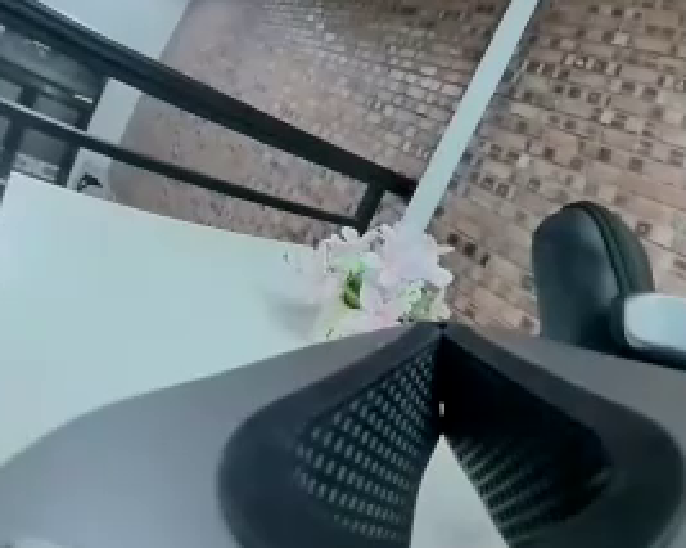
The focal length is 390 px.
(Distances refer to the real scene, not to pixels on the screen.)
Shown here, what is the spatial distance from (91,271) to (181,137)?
11.345 ft

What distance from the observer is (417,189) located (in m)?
1.317

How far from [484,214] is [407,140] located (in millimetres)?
518

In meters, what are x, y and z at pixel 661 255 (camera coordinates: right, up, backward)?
(0.877, -0.014, -0.887)

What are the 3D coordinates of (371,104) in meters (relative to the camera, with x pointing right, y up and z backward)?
(0.116, 0.807, -1.751)

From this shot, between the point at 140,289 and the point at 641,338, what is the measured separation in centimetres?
51.0

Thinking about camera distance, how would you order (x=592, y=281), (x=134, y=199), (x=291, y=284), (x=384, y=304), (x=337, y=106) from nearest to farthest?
(x=592, y=281), (x=384, y=304), (x=291, y=284), (x=337, y=106), (x=134, y=199)

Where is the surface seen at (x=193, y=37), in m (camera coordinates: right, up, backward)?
(-1.911, 2.620, -4.005)

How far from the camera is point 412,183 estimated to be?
144.7 centimetres

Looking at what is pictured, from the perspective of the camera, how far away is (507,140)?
1234 millimetres

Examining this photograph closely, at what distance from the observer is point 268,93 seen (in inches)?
97.06

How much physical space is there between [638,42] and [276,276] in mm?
1311

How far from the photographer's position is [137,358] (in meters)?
0.393

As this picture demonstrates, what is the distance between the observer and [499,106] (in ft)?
4.127

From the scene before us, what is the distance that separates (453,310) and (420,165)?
0.593 meters

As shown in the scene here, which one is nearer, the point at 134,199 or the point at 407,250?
the point at 407,250

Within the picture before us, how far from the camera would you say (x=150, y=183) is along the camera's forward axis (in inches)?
150.23

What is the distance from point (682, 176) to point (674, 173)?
0.079ft

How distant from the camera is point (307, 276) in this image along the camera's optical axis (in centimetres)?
50.1

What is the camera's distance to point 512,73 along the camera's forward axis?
4.000ft

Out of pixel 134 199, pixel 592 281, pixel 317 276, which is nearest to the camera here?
pixel 592 281

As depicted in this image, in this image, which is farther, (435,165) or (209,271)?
(435,165)

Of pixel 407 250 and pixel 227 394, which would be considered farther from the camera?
pixel 407 250
